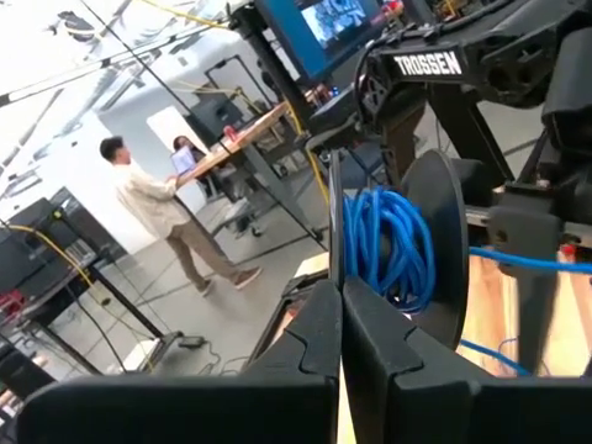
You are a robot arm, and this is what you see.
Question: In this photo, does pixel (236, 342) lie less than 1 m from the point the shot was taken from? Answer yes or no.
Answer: No.

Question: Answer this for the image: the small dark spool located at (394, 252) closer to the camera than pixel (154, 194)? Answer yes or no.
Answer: Yes.

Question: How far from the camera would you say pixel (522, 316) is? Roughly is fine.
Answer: 0.17 m.

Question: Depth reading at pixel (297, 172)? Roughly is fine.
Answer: 3.76 m.

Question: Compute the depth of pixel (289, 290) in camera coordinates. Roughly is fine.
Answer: 0.99 m.

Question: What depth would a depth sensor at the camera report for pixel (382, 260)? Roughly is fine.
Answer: 0.13 m.

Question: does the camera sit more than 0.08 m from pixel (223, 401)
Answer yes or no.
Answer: No.

